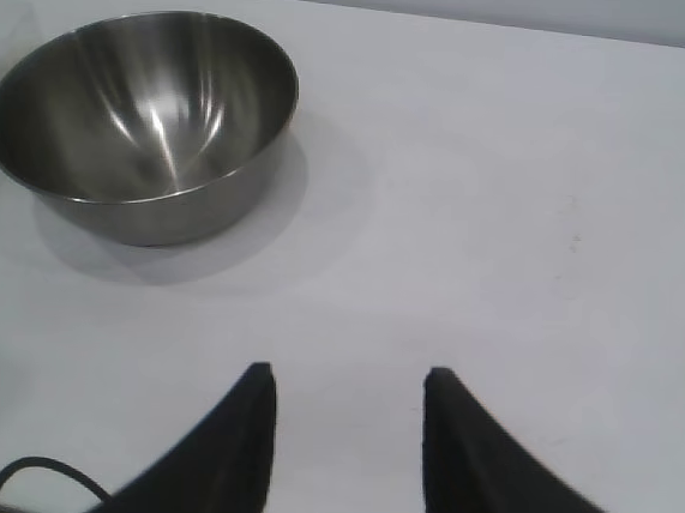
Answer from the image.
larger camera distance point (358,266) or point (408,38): Point (408,38)
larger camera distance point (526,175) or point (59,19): Point (59,19)
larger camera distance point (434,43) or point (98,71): Point (434,43)
